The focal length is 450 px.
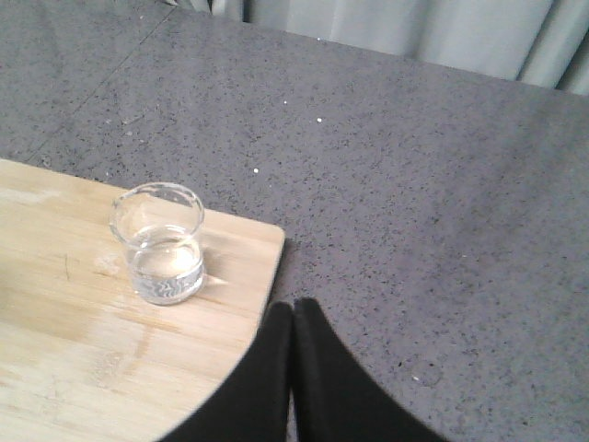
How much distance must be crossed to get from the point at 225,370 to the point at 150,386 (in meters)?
0.04

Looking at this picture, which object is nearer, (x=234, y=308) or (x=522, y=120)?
(x=234, y=308)

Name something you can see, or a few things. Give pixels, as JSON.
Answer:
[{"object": "beaker", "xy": [161, 241]}]

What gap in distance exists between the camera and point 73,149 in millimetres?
376

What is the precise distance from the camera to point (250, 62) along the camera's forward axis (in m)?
0.50

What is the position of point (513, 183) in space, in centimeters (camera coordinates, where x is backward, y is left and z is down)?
(-41.6, -19.8, -2.5)

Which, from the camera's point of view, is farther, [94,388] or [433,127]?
[433,127]

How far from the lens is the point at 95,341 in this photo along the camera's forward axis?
0.825 feet

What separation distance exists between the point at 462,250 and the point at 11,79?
43.5 centimetres

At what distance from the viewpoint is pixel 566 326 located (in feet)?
1.04

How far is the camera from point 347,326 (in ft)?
0.97

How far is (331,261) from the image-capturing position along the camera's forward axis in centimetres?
33.0

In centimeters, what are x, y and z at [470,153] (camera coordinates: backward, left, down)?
(-43.9, -16.8, -5.6)

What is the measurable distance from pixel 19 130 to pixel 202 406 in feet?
1.29

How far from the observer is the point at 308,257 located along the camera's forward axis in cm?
33.1

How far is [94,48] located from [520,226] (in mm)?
454

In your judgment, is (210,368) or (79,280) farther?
(79,280)

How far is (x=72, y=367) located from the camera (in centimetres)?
24.0
